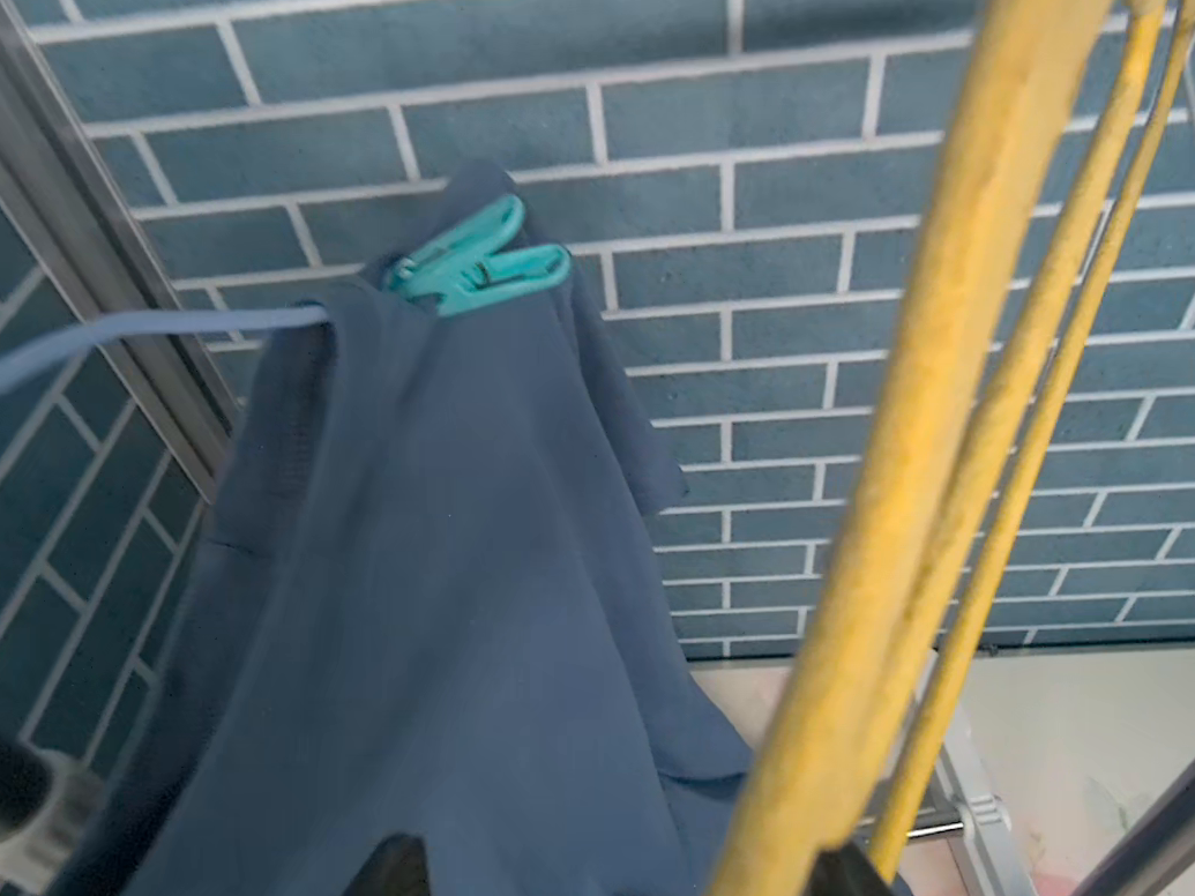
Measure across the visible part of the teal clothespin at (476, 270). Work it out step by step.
Actual size ≈ 2.5 cm
Opposite edges: (451, 228), (496, 302)
Size in pixels = √((496 − 451)² + (302 − 228)²) = 87 px
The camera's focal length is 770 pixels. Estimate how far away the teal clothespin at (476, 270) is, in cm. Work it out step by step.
Depth = focal length × actual size ÷ size in pixels = 770 × 2.5 ÷ 87 = 22.1 cm
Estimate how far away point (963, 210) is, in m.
0.073
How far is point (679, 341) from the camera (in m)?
0.428
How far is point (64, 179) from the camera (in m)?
0.353
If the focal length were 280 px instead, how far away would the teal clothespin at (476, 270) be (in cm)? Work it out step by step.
Depth = focal length × actual size ÷ size in pixels = 280 × 2.5 ÷ 87 = 8.0 cm
